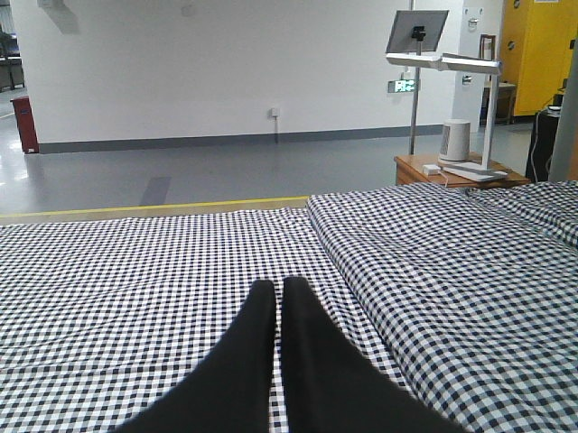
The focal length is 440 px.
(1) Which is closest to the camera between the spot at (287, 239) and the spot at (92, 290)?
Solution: The spot at (92, 290).
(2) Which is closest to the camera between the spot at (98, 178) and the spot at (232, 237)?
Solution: The spot at (232, 237).
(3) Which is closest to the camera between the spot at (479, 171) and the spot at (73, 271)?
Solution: The spot at (73, 271).
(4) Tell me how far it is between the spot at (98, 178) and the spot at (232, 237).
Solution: ~9.0 feet.
